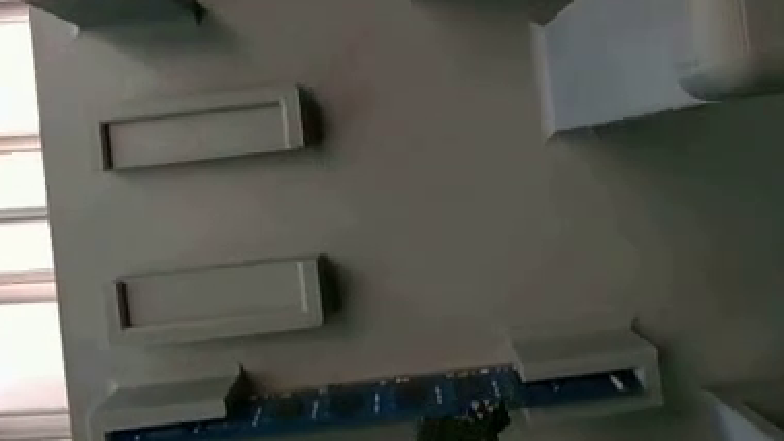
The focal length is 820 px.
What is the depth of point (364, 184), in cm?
23.0
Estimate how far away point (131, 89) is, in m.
0.23
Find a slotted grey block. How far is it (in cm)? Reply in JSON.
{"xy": [269, 295], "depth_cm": 21.9}
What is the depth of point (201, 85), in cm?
23.0
